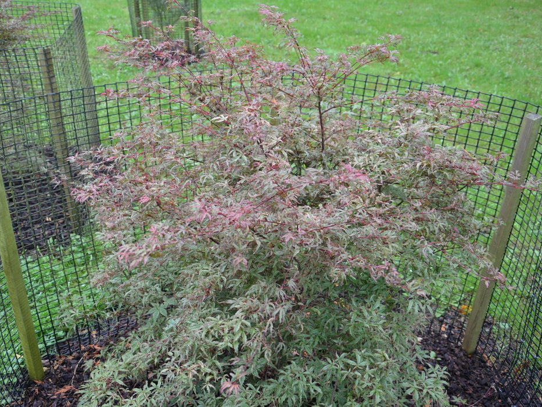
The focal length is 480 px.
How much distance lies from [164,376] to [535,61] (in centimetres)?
823

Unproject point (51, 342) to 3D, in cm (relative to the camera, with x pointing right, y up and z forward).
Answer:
(-142, -90, 312)

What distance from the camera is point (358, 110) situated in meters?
3.31

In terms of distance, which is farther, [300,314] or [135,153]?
[135,153]

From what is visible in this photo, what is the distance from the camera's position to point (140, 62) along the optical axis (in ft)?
8.77

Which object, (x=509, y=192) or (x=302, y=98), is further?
(x=509, y=192)

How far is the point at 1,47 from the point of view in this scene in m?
4.65

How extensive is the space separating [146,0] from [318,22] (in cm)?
405

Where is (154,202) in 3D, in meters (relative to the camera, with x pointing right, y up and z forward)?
(-0.54, 0.01, 2.22)

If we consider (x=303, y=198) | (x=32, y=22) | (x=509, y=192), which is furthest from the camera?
(x=32, y=22)

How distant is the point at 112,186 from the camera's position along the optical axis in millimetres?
2323

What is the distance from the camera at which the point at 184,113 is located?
255 centimetres

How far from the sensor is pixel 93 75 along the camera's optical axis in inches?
304

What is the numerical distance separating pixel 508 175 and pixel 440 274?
0.70m

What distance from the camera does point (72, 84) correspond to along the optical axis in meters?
5.17

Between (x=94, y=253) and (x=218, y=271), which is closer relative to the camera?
(x=218, y=271)

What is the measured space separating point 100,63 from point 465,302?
23.3 feet

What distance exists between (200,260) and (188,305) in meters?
0.24

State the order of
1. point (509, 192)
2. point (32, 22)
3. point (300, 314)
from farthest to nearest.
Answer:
point (32, 22), point (509, 192), point (300, 314)

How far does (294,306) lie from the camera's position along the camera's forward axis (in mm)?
2310

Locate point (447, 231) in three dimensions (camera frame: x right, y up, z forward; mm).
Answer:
(904, -144, 2440)

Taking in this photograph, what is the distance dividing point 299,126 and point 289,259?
0.83 metres

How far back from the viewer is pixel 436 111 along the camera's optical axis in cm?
254
